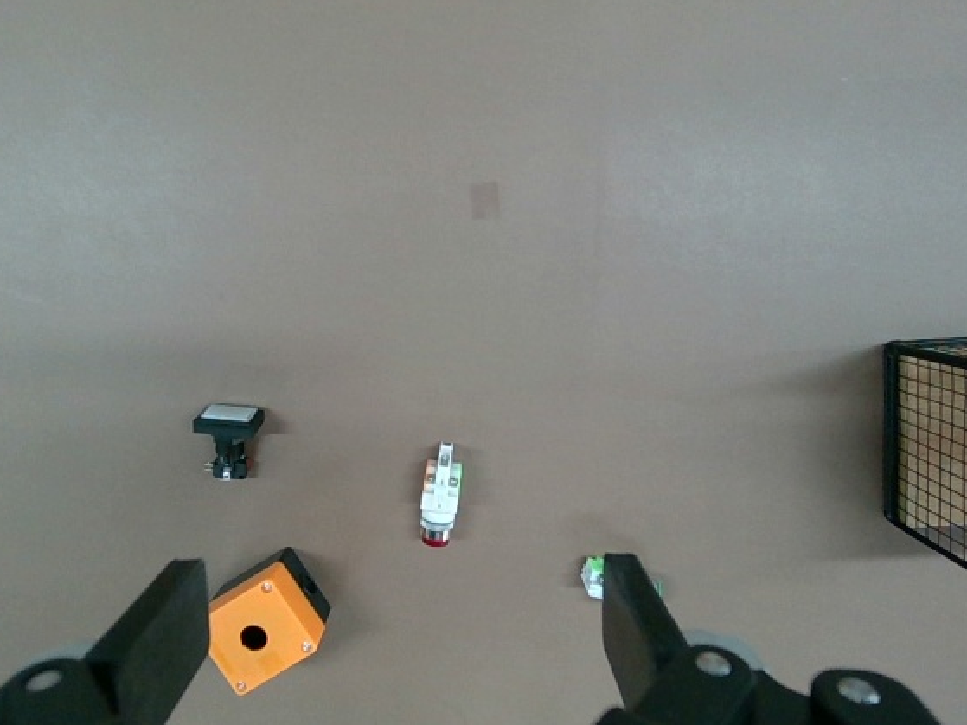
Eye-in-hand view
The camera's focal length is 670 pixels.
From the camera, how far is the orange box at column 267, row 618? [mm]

528

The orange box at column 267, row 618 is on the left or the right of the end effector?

left

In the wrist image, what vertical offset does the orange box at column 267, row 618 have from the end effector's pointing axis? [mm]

206 down

